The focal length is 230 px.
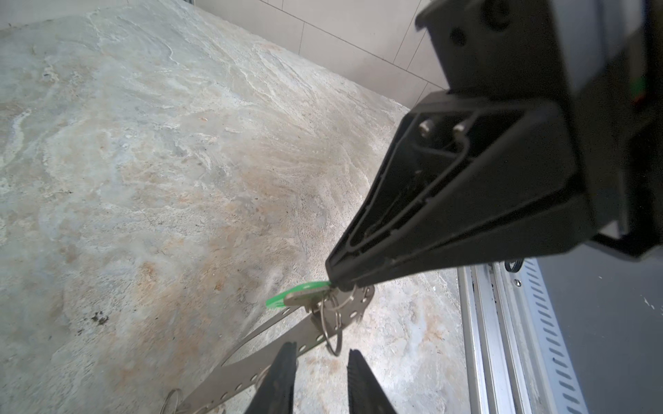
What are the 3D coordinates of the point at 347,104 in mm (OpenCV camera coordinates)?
(59, -228, 490)

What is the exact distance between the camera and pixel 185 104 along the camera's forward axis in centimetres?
34.8

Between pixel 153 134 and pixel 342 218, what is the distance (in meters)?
0.26

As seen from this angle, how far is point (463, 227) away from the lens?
0.07 meters

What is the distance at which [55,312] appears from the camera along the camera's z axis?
0.17 m

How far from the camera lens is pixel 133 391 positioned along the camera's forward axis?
0.534 ft

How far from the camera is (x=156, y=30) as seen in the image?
0.44 metres

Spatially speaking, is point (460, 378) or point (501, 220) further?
point (460, 378)

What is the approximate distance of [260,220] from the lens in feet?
0.89

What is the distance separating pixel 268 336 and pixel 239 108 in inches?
12.92

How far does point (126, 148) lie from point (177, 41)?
295 mm

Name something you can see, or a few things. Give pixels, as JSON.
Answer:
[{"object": "grey slotted keyring", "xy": [211, 389]}]

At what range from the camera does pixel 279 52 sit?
0.54 m

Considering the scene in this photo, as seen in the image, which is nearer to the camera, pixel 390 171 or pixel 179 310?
pixel 390 171

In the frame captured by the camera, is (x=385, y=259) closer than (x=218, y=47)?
Yes

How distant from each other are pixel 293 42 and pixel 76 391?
71.0 cm

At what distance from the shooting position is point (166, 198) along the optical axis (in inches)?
9.96

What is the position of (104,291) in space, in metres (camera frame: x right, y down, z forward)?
(-0.177, 0.054, 0.191)
